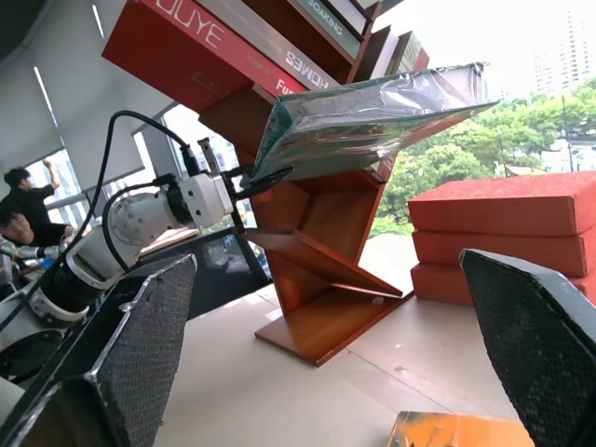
Operator: What's the front-to-back distance from point (296, 403) to point (367, 167), relative to the camera? Reply in plain English.
Robot: 7.0 cm.
Operator: Let me know whether point (549, 301) is farther from the camera than 4 cm. (Y/N)
Robot: Y
Operator: Which is farther out, point (144, 407) or point (126, 40)? Reply in plain English.
Robot: It would be point (126, 40).
